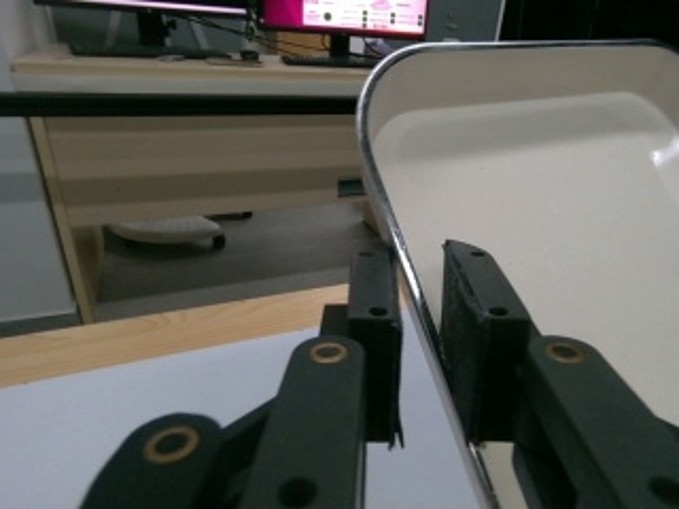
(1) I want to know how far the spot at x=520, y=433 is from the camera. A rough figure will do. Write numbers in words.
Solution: Seven centimetres.
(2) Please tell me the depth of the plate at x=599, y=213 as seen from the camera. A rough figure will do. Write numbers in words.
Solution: Seventeen centimetres.
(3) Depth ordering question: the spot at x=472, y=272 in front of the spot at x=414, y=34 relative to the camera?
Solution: Yes.
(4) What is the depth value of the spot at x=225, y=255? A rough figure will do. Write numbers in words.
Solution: One hundred eighty-three centimetres.
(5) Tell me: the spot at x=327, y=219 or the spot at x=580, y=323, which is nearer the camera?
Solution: The spot at x=580, y=323.
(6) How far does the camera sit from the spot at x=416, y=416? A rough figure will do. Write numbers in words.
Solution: Thirty-two centimetres.
